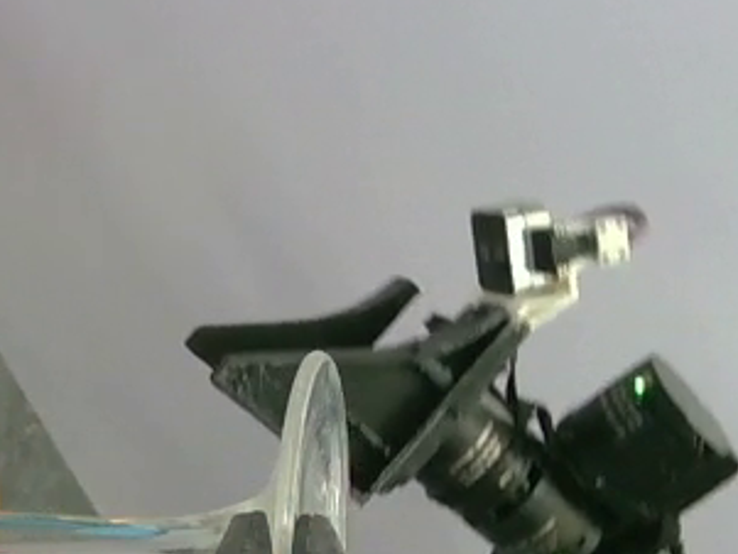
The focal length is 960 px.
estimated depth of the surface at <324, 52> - 83.7 centimeters
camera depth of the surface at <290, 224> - 86.4 centimeters
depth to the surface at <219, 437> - 90.7 centimeters
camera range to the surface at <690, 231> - 82.1 centimeters
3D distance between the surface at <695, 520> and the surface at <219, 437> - 44.4 centimeters
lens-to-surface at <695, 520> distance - 86.2 centimeters
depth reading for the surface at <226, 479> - 91.4 centimeters
